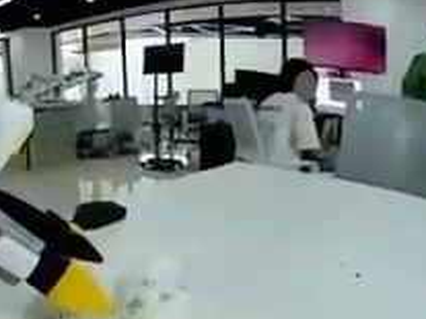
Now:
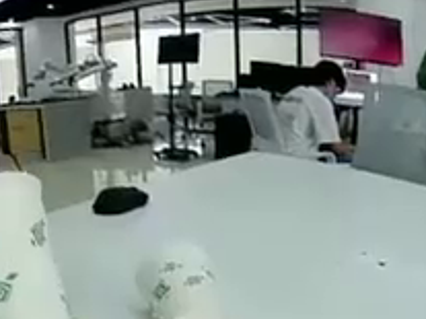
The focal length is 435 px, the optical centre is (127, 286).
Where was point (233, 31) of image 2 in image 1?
[218, 41]
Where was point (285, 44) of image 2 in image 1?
[269, 52]
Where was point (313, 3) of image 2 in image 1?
[298, 11]
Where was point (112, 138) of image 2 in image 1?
[97, 149]
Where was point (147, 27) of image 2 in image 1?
[132, 37]
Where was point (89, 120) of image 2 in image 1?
[74, 130]
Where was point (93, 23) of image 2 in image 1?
[79, 33]
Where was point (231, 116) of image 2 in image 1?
[216, 126]
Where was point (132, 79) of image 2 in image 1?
[118, 89]
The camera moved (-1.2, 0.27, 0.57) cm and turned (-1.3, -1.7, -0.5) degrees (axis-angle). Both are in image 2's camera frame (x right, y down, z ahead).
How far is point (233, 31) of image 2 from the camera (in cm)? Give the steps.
Same point in image 1: (218, 41)
Lens distortion: too large to triangulate
Depth by eye ≈ 486.7 cm
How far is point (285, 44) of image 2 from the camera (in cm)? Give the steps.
Same point in image 1: (269, 52)
Lens distortion: too large to triangulate
Depth by eye ≈ 468.3 cm
